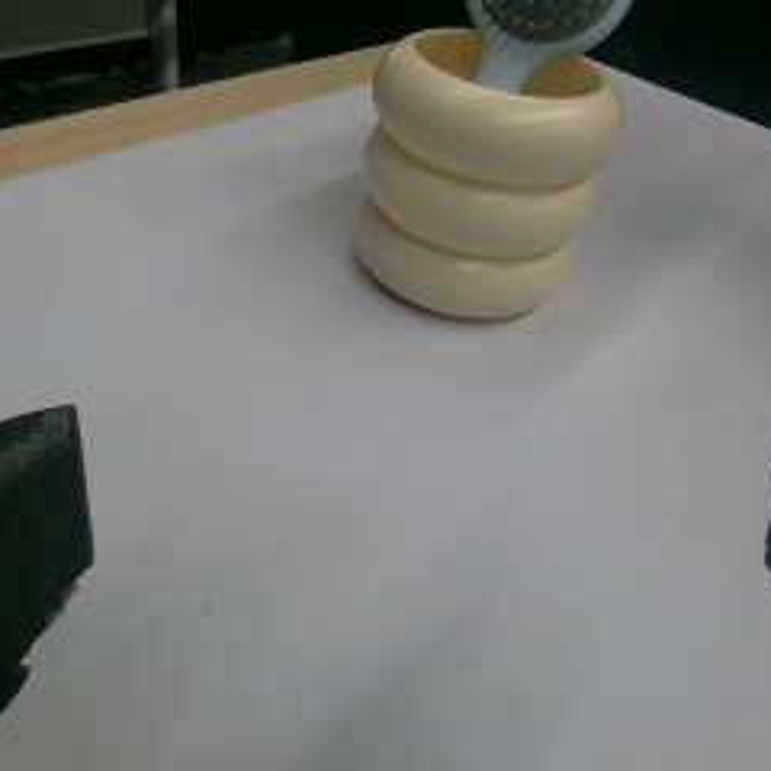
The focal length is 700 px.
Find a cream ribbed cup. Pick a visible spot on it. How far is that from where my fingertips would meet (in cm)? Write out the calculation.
Where the fingertips would meet: at (425, 432), depth ≈ 11.4 cm
Cream ribbed cup: at (486, 155), depth ≈ 25.9 cm
Forward = object depth - fingertip depth = 25.9 - 11.4 = 14.5 cm
Right of the fingertips ≈ 3.5 cm
Down from the fingertips ≈ -9.3 cm
Total distance = √(forward² + right² + down²) = √(14.5² + 3.5² + (-9.3)²) = 17.6 cm
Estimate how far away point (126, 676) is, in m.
0.183
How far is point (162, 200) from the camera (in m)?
0.354
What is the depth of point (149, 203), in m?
0.351
